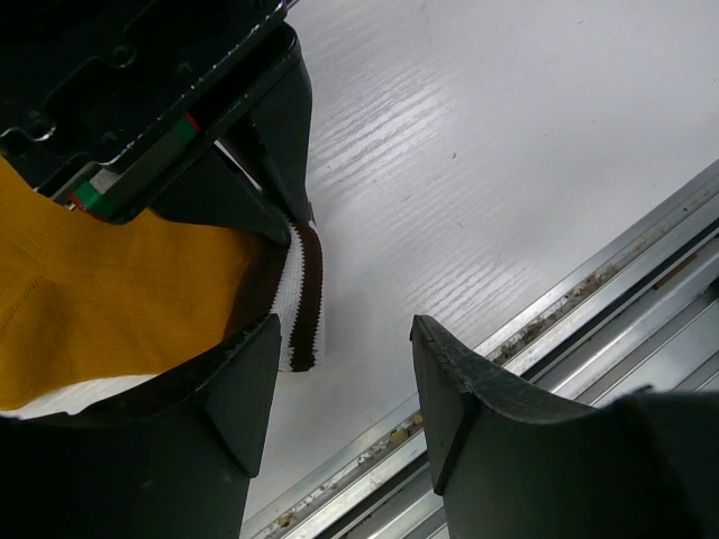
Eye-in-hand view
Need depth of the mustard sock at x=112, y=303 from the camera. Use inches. 7.2
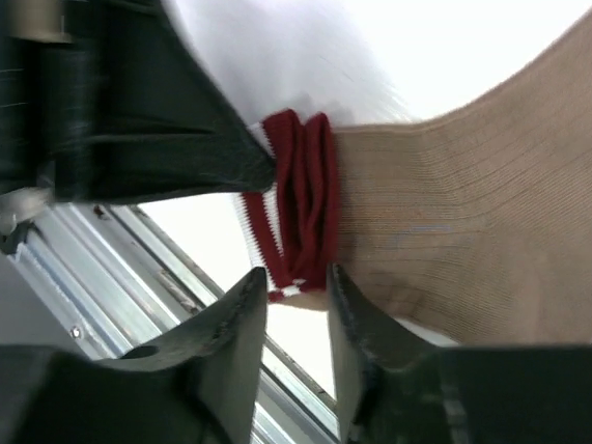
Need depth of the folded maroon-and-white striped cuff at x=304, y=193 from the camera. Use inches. 6.9
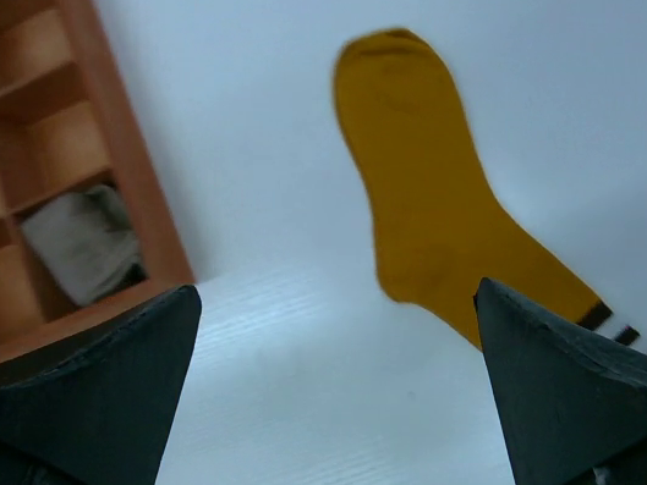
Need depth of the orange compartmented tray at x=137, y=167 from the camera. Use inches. 13.5
